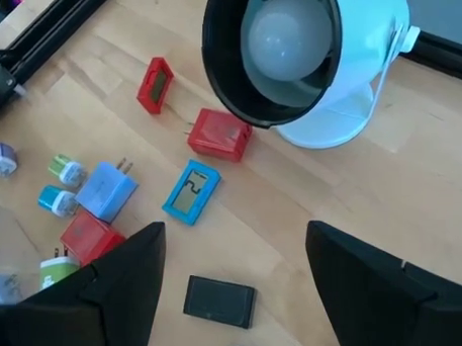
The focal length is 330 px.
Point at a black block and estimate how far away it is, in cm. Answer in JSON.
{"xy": [220, 301], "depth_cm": 29.3}
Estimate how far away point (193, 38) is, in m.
0.448
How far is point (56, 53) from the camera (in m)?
0.535
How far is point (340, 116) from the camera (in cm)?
33.0
